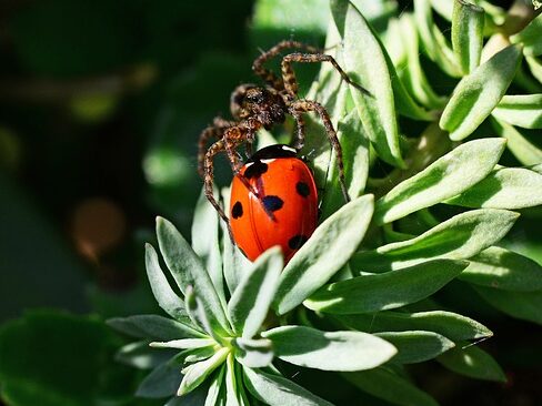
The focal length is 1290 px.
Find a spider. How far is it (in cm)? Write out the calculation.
Position in the image: (267, 114)
Edge pixels: (202, 176), (331, 57)
Apparent size = √((331 - 202)² + (176 - 57)²) = 176 px
True size ≈ 1.4 cm
Depth = focal length × true size / apparent size = 1290 × 1.4 / 176 = 10.3 cm
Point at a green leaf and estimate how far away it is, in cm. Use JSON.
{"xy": [385, 288], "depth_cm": 7.6}
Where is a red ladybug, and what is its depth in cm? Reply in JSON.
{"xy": [273, 203], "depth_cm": 8.0}
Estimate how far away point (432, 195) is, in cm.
7.7
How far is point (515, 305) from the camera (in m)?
0.083
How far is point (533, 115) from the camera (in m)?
0.081
